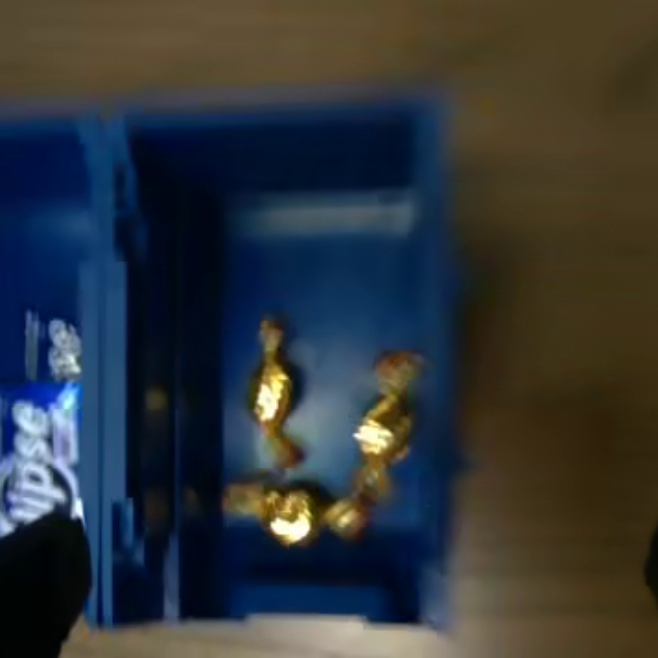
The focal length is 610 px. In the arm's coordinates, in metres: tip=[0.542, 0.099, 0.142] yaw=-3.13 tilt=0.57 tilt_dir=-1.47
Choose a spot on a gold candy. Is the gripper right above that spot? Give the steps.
Gold candy: at (270, 393)
Where the gripper would land: (396, 436)
Error right in the picture ≈ -0.051 m
Error up in the picture ≈ 0.016 m
Picture right, in the arm's axes = (cos(yaw), sin(yaw)) = (cos(-3.13), sin(-3.13)) = (-1.000, -0.012)
Picture up, in the arm's axes = (-sin(yaw), cos(yaw)) = (0.012, -1.000)
Move = error right · picture right + error up · picture up = -0.051 · (-1.000, -0.012) + 0.016 · (0.012, -1.000) = (0.051, -0.015) m
Goal = tip + move = (0.542, 0.099) + (0.051, -0.015) = (0.593, 0.084) m
Distance to move = √(0.051² + (-0.015)²) = 0.053 m
Lined up (within 0.02 m)? 0.053 ≥ 0.02, so no
